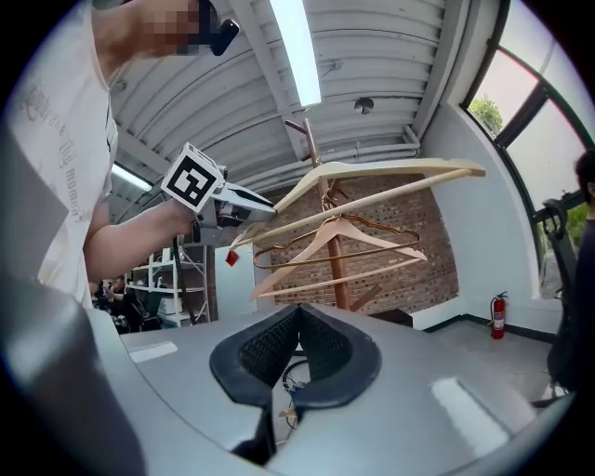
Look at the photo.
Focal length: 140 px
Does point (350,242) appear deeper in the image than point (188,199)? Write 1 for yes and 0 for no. 1
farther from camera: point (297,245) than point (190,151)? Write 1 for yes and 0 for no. 1
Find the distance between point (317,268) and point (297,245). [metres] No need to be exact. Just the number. 0.4
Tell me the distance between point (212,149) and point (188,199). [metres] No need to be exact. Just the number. 2.2
